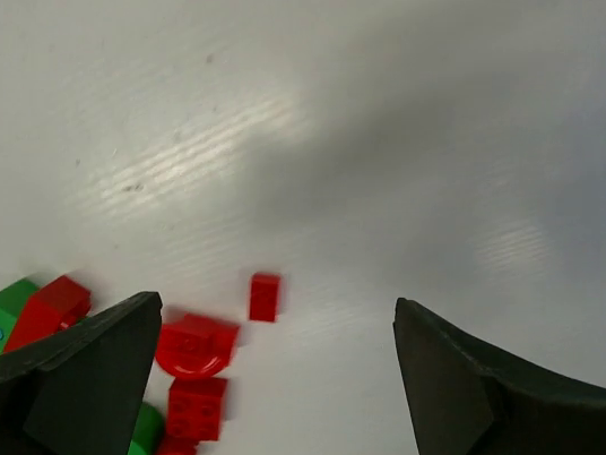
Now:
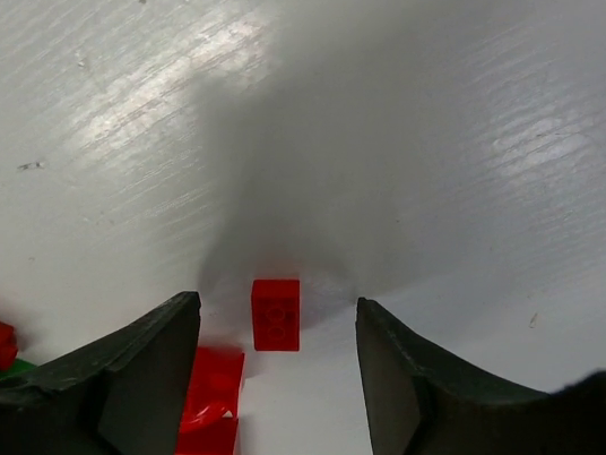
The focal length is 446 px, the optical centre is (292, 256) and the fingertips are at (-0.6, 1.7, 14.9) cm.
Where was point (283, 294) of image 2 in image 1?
[270, 285]
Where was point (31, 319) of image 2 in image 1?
[104, 287]
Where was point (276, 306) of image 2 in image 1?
[264, 292]
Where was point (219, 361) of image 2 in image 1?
[222, 327]
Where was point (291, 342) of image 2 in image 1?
[270, 316]
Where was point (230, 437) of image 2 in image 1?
[222, 385]
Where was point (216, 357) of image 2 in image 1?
[219, 324]
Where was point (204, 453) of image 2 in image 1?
[203, 394]
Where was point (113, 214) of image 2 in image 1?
[175, 222]
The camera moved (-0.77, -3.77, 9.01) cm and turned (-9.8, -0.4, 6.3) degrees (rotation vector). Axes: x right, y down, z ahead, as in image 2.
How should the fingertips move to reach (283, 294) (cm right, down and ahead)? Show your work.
In image 1: (270, 285)
Lens distortion: small
With the camera's turn undone = (270, 285) rotated by (9.8, 0.4, -6.3) degrees = (272, 211)
Disparity in y = 211 - 294 = -83 px
Pixels from centre = 211 - 256 = -45 px
Depth = (focal length * move down - pixels from centre * move ahead) / disparity = (446 * (-3.77) - (-45) * 9.01) / (-83) = (-1681.42 - (-405.45)) / (-83) = -1275.97 / (-83) = 15.4 cm
Right of the camera = (x - centre x) * depth / focal length = (283 - 292) * 15.4 / 446 = -0.3 cm
Down from the camera = (y - centre y) * depth / focal length = (294 - 256) * 15.4 / 446 = 1.3 cm
From the fingertips = (right, down, depth) - fingertips = (-0.3, 1.3, 15.4) - (-0.6, 1.7, 14.9) = (0.3, -0.4, 0.5) cm
Between the fingers? maybe
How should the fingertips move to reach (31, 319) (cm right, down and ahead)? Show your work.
In image 1: (104, 287)
Lens distortion: small
With the camera's turn undone = (104, 287) rotated by (9.8, 0.4, -6.3) degrees = (108, 231)
Disparity in y = 231 - 319 = -88 px
Pixels from centre = 231 - 256 = -25 px
Depth = (focal length * move down - pixels from centre * move ahead) / disparity = (446 * (-3.77) - (-25) * 9.01) / (-88) = (-1681.42 - (-225.25)) / (-88) = -1456.17 / (-88) = 16.5 cm
Right of the camera ~ -9.8 cm
Down from the camera ~ 2.4 cm
From the fingertips = (right, down, depth) - fingertips = (-9.8, 2.4, 16.5) - (-0.6, 1.7, 14.9) = (-9.2, 0.7, 1.6) cm
Between the fingers? no
